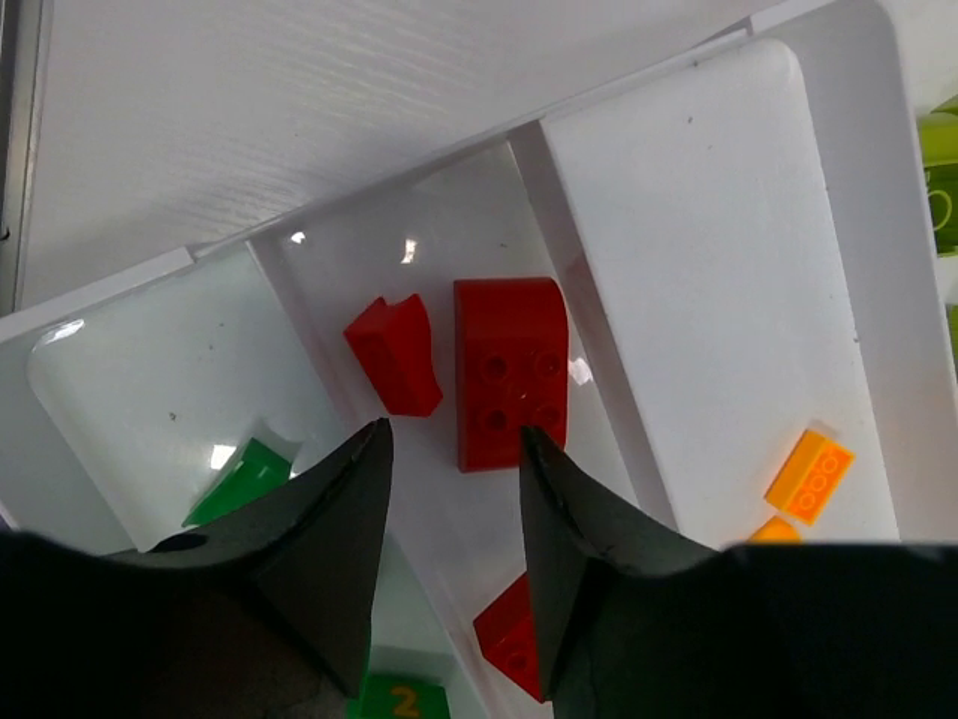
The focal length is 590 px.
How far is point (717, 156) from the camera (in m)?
0.193
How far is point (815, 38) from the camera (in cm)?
18.1
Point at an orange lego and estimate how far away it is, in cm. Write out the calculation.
Location: (816, 465)
Edges: (787, 513), (831, 441)
Apparent size = sqrt((831 - 787)^2 + (513 - 441)^2) = 84 px
Actual size: about 3.1 cm
Distance = focal length * actual size / apparent size = 590 * 3.1 / 84 = 21.8 cm
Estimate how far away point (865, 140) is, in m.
0.183
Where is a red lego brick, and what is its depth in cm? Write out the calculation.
Location: (511, 321)
Edges: (510, 278), (515, 465)
Apparent size = sqrt((515 - 510)^2 + (465 - 278)^2) = 187 px
Actual size: about 5.9 cm
Distance = focal length * actual size / apparent size = 590 * 5.9 / 187 = 18.6 cm
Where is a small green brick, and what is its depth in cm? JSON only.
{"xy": [391, 697], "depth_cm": 20.2}
